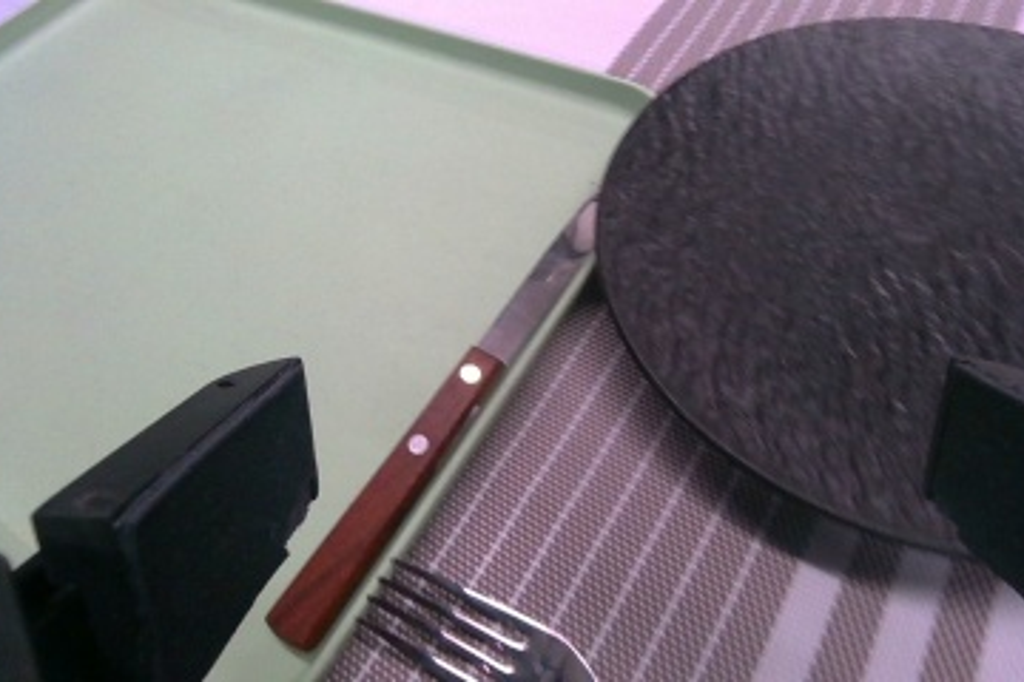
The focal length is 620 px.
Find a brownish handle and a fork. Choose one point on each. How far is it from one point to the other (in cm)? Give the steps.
Brownish handle: pixel (305, 609), depth: about 16.7 cm
Fork: pixel (487, 643), depth: about 16.7 cm
Gap in the image plane: about 5.0 cm
Depth gap = 16.7 - 16.7 = 0.0 cm
Total distance = sqrt(gap in the image plane^2 + depth gap^2) = sqrt(5.0^2 + 0.0^2) = 5.0 cm
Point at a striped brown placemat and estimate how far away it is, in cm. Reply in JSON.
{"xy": [604, 524], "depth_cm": 18.0}
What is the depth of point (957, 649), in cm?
15.5
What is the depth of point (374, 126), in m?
0.281
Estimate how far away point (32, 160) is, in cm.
30.2
